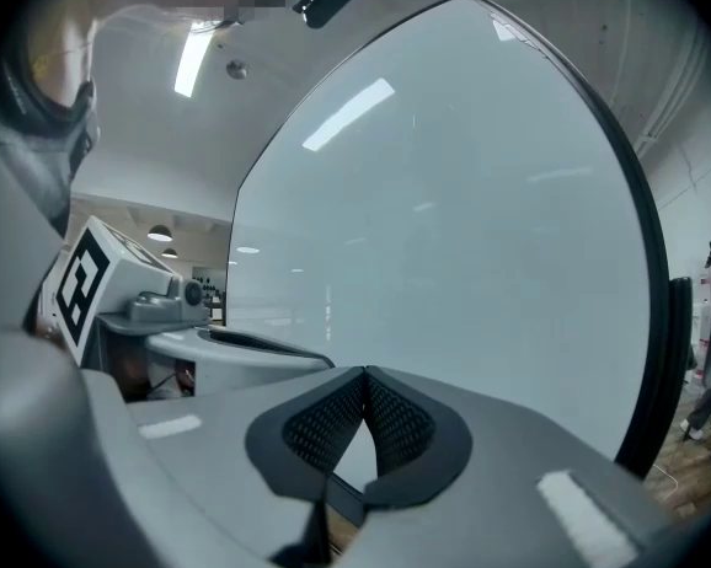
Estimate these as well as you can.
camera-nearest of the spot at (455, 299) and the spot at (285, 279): The spot at (455, 299).
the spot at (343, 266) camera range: 25cm.
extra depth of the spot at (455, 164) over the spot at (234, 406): 9cm.
